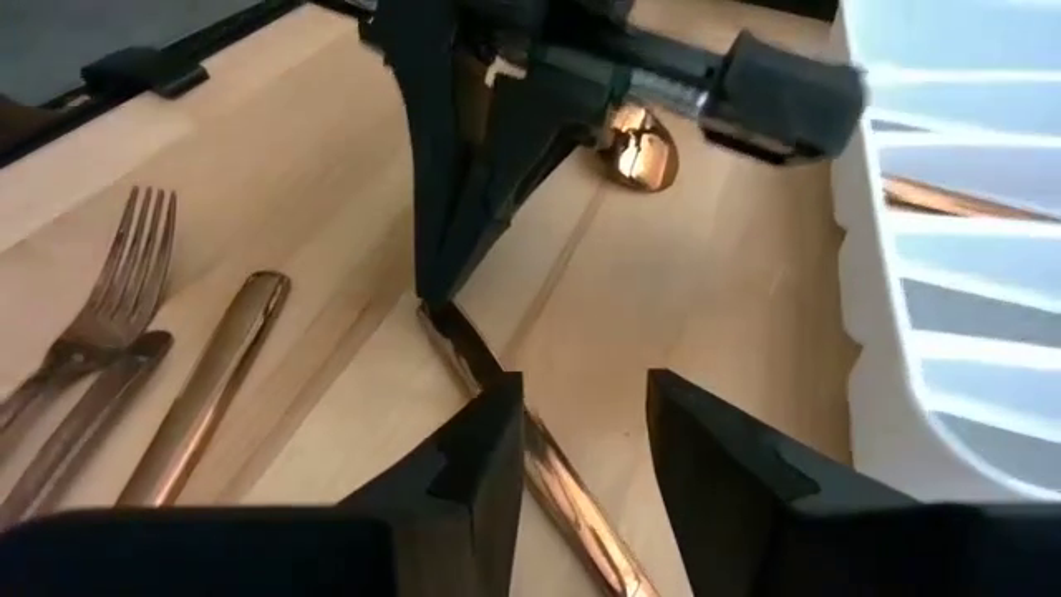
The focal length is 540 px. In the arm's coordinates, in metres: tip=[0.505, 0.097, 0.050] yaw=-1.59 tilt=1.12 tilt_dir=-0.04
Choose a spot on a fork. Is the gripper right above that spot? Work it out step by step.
Fork: pixel (120, 309)
Where the gripper would land: (564, 499)
Error right in the image ≈ -0.146 m
Error up in the image ≈ 0.057 m
Image right, in the arm's axes = (cos(yaw), sin(yaw)) = (cos(-1.59), sin(-1.59)) = (-0.019, -1.000)
Image up, in the arm's axes = (-sin(yaw), cos(yaw)) = (1.000, -0.019)
Move = error right · image right + error up · image up = -0.146 · (-0.019, -1.000) + 0.057 · (1.000, -0.019) = (0.060, 0.145) m
New position = tip + move = (0.505, 0.097) + (0.060, 0.145) = (0.565, 0.242) m
Length of the move = √(0.060² + 0.145²) = 0.157 m
Lined up (within 0.02 m)? 0.157 ≥ 0.02, so no
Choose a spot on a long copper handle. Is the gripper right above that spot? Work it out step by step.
Long copper handle: pixel (168, 463)
Where the gripper would land: (564, 499)
Error right in the image ≈ -0.108 m
Error up in the image ≈ 0.006 m
Image right, in the arm's axes = (cos(yaw), sin(yaw)) = (cos(-1.59), sin(-1.59)) = (-0.019, -1.000)
Image up, in the arm's axes = (-sin(yaw), cos(yaw)) = (1.000, -0.019)
Move = error right · image right + error up · image up = -0.108 · (-0.019, -1.000) + 0.006 · (1.000, -0.019) = (0.008, 0.108) m
New position = tip + move = (0.505, 0.097) + (0.008, 0.108) = (0.513, 0.205) m
Length of the move = √(0.008² + 0.108²) = 0.108 m
Lined up (within 0.02 m)? 0.108 ≥ 0.02, so no
